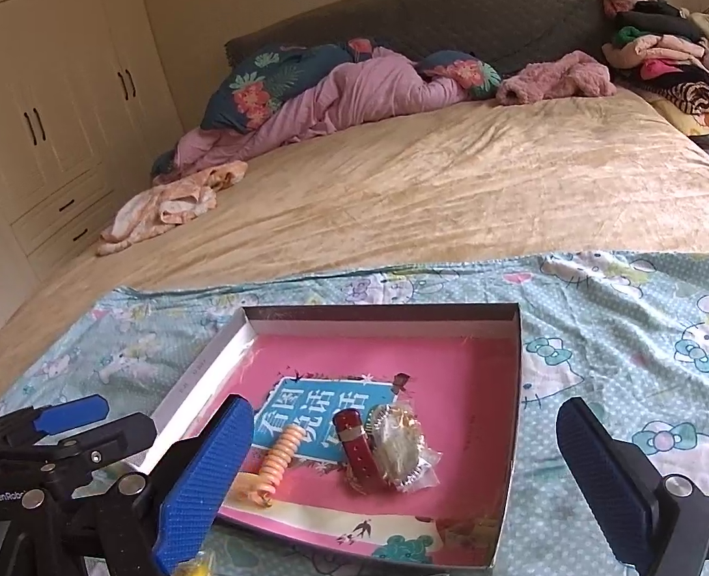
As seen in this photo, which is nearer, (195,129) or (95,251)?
(95,251)

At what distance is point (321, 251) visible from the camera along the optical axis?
1.957 feet

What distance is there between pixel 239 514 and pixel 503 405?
0.710 ft

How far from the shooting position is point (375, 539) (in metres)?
0.218

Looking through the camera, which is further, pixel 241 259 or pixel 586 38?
pixel 586 38

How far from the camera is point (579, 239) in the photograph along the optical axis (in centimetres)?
43.8

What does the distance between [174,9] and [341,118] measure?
1995 mm

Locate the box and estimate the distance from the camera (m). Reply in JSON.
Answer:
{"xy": [383, 312], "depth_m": 0.378}

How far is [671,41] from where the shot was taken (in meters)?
0.891

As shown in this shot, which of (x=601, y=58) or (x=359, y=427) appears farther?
(x=601, y=58)

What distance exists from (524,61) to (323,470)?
189.5 centimetres

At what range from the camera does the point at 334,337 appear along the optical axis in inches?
16.13

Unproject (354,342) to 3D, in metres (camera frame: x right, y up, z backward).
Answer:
(0.000, -0.054, -0.396)

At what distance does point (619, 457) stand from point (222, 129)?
1569mm

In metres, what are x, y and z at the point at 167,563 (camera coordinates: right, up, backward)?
(-0.040, -0.055, -0.060)

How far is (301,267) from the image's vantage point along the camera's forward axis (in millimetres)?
571

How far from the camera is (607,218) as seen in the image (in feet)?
1.509

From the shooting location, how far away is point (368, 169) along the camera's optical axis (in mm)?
903
